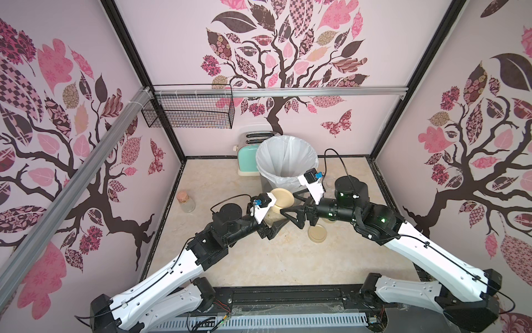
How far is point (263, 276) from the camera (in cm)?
81.6
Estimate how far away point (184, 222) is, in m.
0.96
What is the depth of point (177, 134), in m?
1.14
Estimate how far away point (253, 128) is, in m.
1.12
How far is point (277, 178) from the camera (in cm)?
77.6
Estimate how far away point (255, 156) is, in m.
0.85
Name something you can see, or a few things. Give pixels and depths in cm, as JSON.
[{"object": "small jar pink lid", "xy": [186, 202], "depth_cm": 93.8}, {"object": "mint green toaster", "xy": [247, 151], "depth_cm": 102.5}]
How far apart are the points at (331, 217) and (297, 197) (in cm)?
14.6
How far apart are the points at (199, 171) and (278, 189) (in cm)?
69.0
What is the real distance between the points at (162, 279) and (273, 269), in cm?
48.7
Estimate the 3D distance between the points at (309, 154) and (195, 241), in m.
0.58
